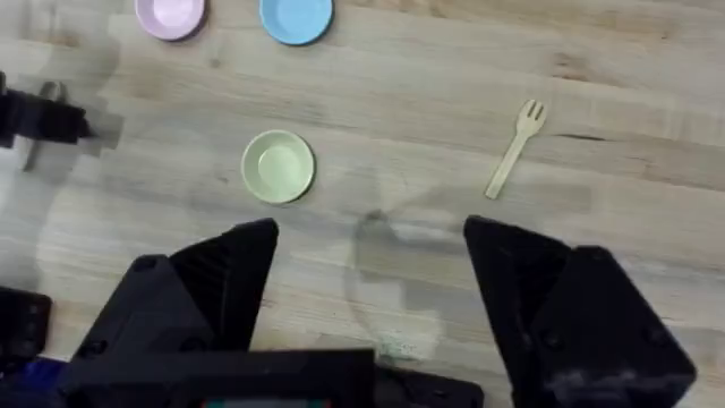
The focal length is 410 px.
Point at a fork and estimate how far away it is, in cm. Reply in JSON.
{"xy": [515, 149], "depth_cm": 43.4}
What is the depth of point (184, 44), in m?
0.466
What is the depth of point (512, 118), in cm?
43.8
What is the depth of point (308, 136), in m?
0.455
